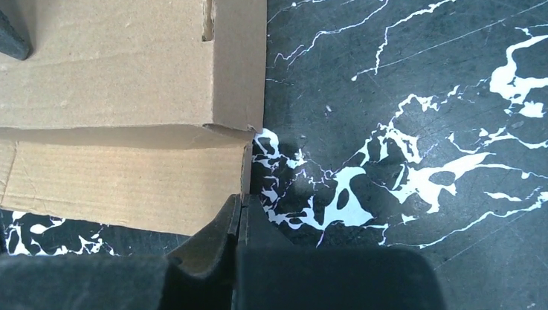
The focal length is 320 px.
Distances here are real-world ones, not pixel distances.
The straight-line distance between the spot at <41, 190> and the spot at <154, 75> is 14.0 cm.
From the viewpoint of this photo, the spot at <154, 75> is 12.2 cm away.
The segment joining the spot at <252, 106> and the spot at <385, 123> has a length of 6.0 cm.
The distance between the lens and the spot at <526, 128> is 13.1 cm.
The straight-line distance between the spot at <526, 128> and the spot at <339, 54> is 8.2 cm.
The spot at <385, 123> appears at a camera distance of 14.7 cm.
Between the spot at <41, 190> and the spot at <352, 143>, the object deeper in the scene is the spot at <41, 190>.
